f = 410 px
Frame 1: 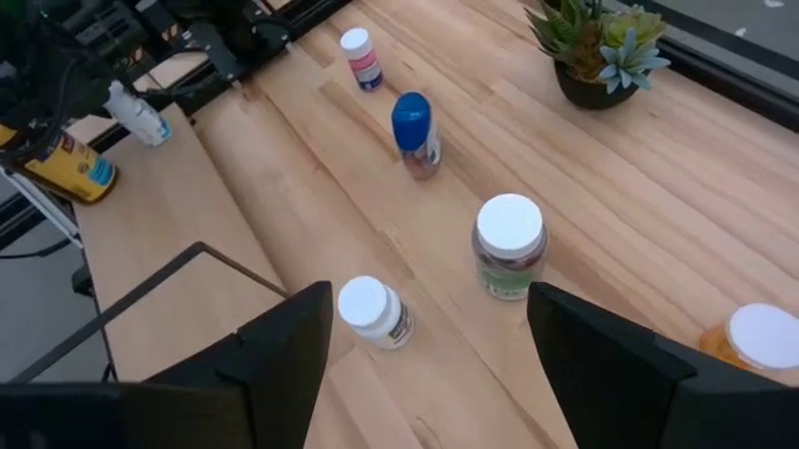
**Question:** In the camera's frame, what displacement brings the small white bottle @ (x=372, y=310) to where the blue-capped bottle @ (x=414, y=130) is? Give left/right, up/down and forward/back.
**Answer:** 0.039 m to the right, then 0.170 m up, then 0.087 m forward

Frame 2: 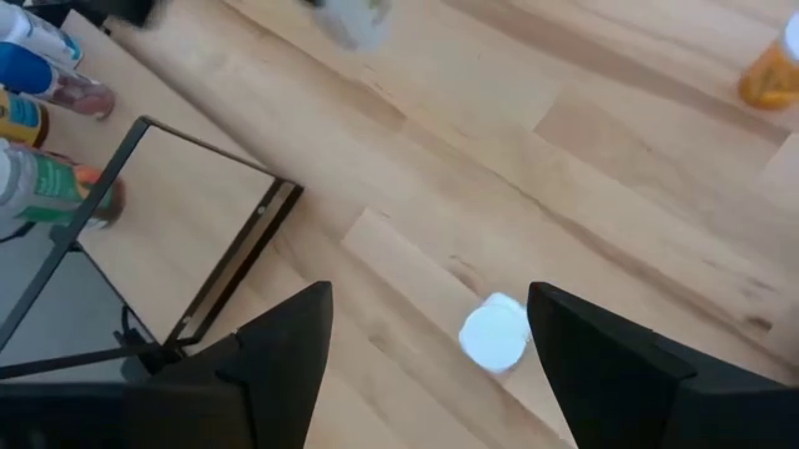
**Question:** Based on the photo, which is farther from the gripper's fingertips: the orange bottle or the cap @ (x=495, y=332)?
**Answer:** the orange bottle

